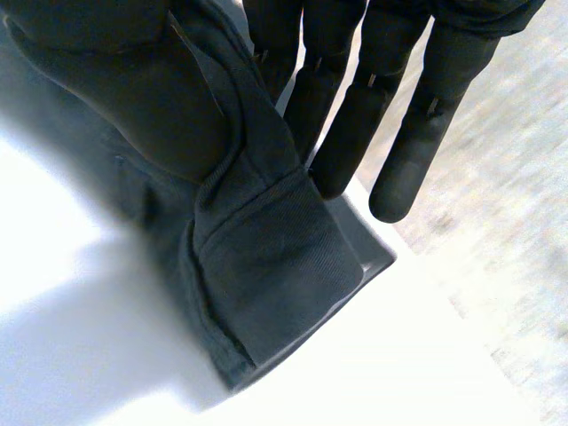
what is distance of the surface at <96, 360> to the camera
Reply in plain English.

Close to 140 mm.

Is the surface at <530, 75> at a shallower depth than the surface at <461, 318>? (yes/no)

Yes

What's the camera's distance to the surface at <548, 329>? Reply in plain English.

I'd estimate 480 mm.

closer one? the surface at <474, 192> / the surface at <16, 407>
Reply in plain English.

the surface at <16, 407>

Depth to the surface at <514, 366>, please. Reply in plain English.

The surface at <514, 366> sits about 505 mm away.

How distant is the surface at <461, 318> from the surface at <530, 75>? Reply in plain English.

Just about 356 mm.

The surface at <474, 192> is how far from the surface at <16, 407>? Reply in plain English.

I'd say 551 mm.

